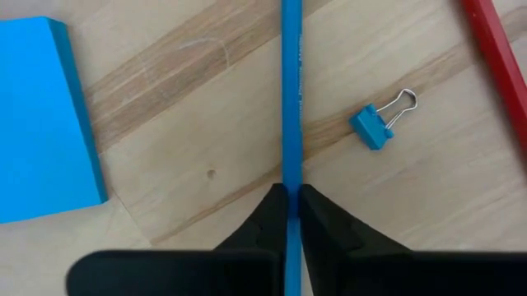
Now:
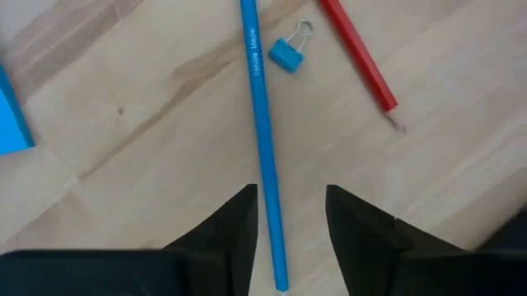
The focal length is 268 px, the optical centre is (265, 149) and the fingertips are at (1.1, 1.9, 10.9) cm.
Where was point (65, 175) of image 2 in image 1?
[135, 237]
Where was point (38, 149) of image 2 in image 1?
[110, 204]
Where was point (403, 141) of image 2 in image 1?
out of view
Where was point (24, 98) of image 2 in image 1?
[103, 143]
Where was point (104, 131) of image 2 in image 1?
[188, 194]
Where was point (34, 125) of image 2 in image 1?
[110, 177]
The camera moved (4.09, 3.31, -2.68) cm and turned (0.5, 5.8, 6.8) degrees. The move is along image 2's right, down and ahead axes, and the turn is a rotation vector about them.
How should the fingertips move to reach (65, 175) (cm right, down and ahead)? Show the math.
Match in image 1: (135, 237)
Lens distortion: small
Corrected for the turn = (135, 237) rotated by (-0.5, -5.8, -6.8) degrees = (112, 262)
Shift in y = 262 - 175 = 87 px
Pixels from centre = 262 - 149 = 113 px
Depth = (focal length * move down - pixels from centre * move ahead) / shift = (268 * 3.31 - 113 * (-2.68)) / 87 = (887.08 - (-302.84)) / 87 = 1189.92 / 87 = 13.7 cm
Right of the camera = (x - centre x) * depth / focal length = (65 - 265) * 13.7 / 268 = -10.2 cm
Down from the camera = (y - centre y) * depth / focal length = (175 - 149) * 13.7 / 268 = 1.3 cm
Offset = (right, down, depth) - fingertips = (-10.2, 1.3, 13.7) - (1.1, 1.9, 10.9) = (-11.3, -0.6, 2.8) cm
Between the fingers? no
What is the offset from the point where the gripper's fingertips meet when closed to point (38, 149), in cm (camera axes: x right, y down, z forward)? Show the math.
Match in image 1: (110, 204)
Lens distortion: small
Corrected for the turn = (110, 204) rotated by (-0.5, -5.8, -6.8) degrees = (80, 231)
Shift in y = 231 - 149 = 82 px
Pixels from centre = 231 - 149 = 82 px
Depth = (focal length * move down - pixels from centre * move ahead) / shift = (268 * 3.31 - 82 * (-2.68)) / 82 = (887.08 - (-219.76)) / 82 = 1106.84 / 82 = 13.5 cm
Right of the camera ~ -11.6 cm
Down from the camera ~ 0.0 cm
Offset = (right, down, depth) - fingertips = (-11.6, 0.0, 13.5) - (1.1, 1.9, 10.9) = (-12.7, -1.9, 2.6) cm
Between the fingers? no
